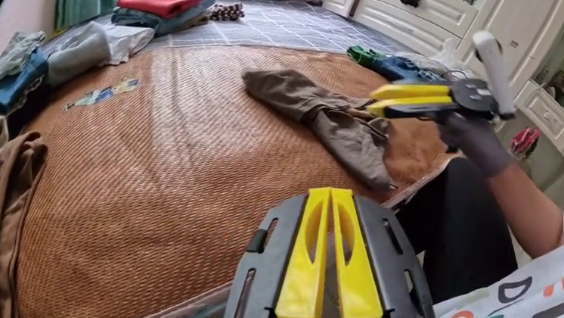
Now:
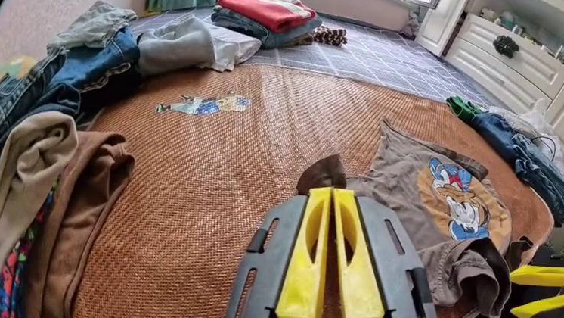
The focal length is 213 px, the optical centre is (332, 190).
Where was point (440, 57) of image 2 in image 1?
[347, 17]
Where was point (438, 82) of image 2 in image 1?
[343, 38]
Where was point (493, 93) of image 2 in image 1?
[402, 42]
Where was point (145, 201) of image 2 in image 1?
[56, 174]
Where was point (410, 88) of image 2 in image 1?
[308, 45]
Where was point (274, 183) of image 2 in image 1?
[151, 134]
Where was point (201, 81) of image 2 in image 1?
[100, 77]
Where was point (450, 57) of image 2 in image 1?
[358, 16]
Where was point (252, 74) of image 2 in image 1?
[145, 59]
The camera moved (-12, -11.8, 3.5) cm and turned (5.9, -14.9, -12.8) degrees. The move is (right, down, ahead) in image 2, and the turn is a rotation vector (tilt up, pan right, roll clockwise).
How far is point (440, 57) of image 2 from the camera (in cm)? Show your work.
Same point in image 1: (347, 17)
Lens distortion: too large to triangulate
Depth by eye ≈ 204.1 cm
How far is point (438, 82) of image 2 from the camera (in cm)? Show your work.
Same point in image 1: (343, 38)
Lens distortion: too large to triangulate
Depth by eye ≈ 141.7 cm
